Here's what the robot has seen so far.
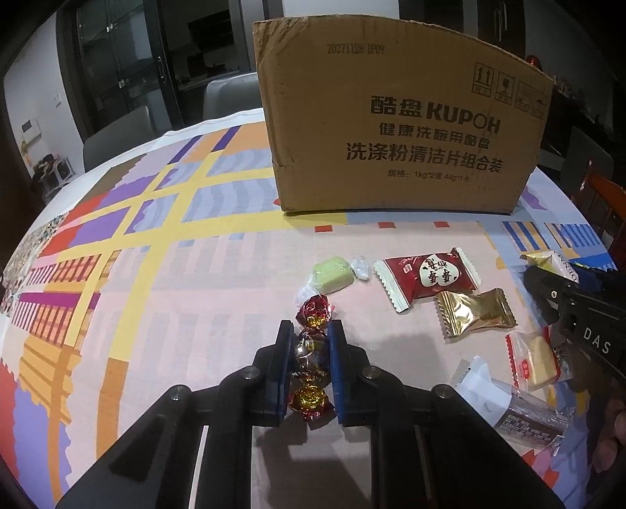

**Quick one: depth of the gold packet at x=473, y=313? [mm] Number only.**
115

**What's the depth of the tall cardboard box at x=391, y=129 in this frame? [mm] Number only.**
131

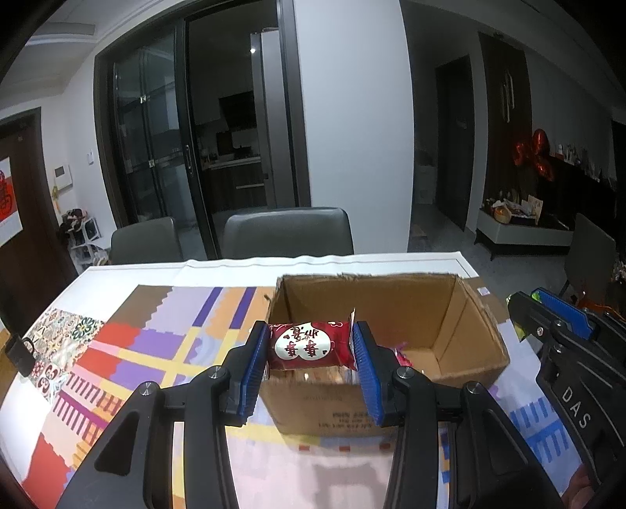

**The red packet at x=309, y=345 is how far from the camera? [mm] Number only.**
110

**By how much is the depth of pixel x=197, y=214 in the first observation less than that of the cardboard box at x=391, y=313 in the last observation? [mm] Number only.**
90

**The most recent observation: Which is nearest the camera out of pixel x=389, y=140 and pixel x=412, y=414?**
pixel x=412, y=414

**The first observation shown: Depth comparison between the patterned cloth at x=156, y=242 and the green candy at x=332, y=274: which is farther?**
patterned cloth

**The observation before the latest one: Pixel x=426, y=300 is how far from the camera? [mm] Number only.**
135

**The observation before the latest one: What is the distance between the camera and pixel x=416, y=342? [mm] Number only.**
120

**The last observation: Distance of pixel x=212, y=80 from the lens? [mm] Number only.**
2483

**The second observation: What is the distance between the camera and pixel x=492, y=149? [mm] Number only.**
1606

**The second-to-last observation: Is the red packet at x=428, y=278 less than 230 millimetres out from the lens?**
Yes

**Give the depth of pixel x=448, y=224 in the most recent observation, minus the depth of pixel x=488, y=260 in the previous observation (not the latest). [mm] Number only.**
2437

